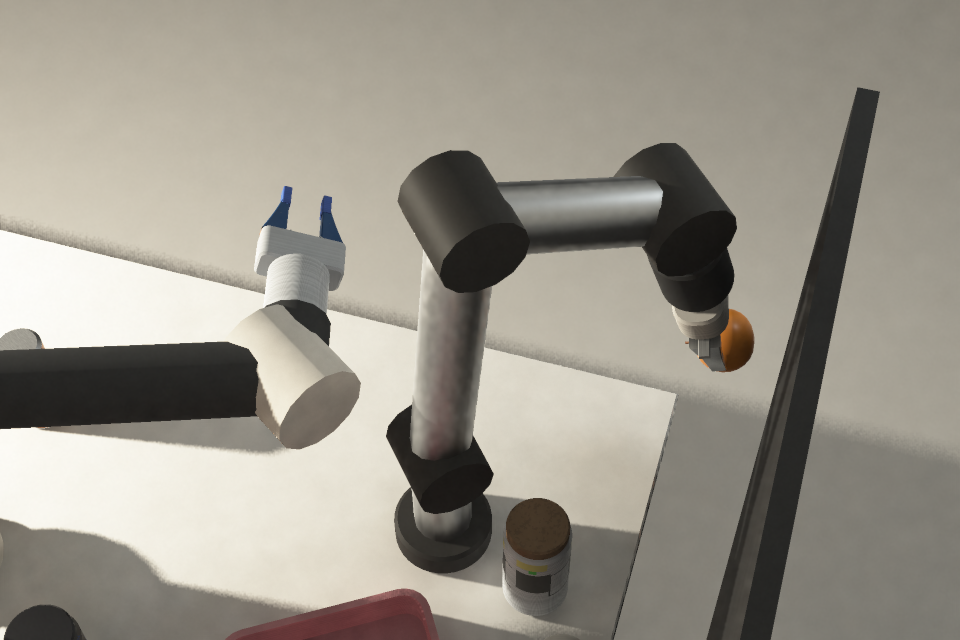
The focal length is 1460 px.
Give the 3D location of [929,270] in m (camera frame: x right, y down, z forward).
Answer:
(0.917, -0.101, 2.981)

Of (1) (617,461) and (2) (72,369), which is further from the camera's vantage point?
(1) (617,461)

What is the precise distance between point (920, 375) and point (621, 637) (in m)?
0.816

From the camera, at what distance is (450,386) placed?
4.444 ft

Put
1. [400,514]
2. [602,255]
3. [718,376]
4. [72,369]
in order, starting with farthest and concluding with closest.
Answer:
[602,255] → [718,376] → [400,514] → [72,369]

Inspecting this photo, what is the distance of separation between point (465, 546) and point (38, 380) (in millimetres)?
485

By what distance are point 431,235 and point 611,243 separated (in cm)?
17.1

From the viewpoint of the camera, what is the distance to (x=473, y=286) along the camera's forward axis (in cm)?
122.4

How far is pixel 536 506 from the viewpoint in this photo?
1486 millimetres

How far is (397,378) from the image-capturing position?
1753 mm

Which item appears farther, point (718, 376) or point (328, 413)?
point (718, 376)

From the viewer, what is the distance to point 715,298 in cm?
140.4

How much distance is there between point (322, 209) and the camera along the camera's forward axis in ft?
5.326

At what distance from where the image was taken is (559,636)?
1490 millimetres

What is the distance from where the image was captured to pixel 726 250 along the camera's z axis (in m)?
1.376

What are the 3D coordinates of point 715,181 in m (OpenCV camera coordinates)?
(0.505, -0.297, 3.132)

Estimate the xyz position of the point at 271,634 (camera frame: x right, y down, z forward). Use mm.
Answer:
(-217, 327, 1520)

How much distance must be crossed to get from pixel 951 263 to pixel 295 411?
1965 millimetres

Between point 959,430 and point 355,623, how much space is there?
1586 mm

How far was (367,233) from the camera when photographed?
3.053 m

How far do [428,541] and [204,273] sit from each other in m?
1.536

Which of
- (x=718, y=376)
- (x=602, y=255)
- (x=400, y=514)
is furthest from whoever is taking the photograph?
(x=602, y=255)
